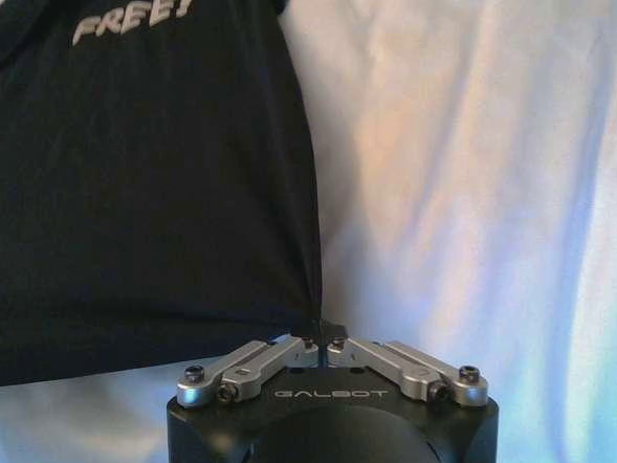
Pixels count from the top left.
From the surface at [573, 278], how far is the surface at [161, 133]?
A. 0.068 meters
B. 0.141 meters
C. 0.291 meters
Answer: C
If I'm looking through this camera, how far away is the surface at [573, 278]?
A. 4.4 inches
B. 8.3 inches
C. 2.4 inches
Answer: B
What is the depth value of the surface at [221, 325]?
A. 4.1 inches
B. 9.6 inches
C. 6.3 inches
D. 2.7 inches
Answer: B
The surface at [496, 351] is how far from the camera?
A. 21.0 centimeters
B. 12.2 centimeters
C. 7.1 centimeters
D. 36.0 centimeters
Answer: A
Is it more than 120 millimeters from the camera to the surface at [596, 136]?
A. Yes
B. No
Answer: A
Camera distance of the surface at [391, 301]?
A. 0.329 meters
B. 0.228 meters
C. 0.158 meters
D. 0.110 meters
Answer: B
